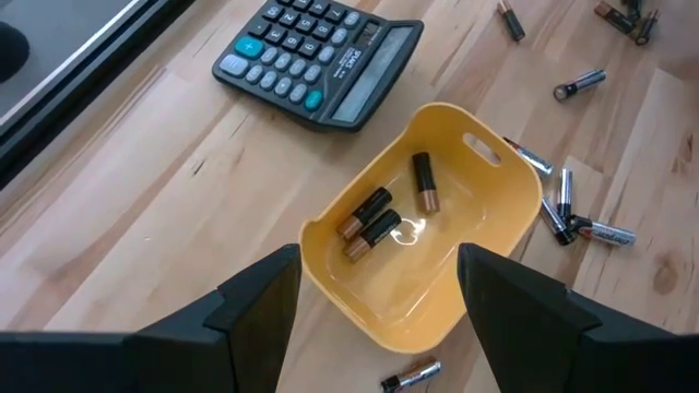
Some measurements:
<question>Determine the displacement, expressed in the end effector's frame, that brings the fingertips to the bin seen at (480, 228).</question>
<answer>9.0 cm right, 6.1 cm down, 15.8 cm forward</answer>
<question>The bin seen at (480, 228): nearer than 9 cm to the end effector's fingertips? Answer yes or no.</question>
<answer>no</answer>
